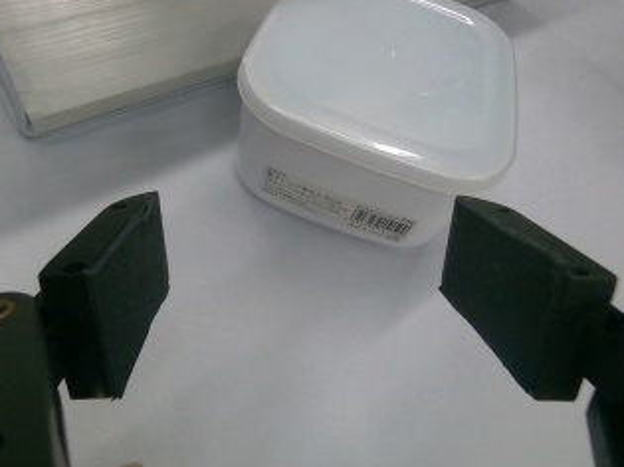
> how far away is the small black barcode label @ (381,222) from the point at (547,323)
[centimetres]
11.0 centimetres
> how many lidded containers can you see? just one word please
one
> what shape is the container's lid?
it's roughly square with rounded corners.
> Need to know how much deeper the point at (127,32) is than the point at (167,450). [centimetres]
8.6 centimetres
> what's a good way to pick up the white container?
grip it gently by its sides below the lid, so the lid doesn't pop off.
> is the point at (547,323) behind the small black barcode label @ (381,222) depth-wise
Nope
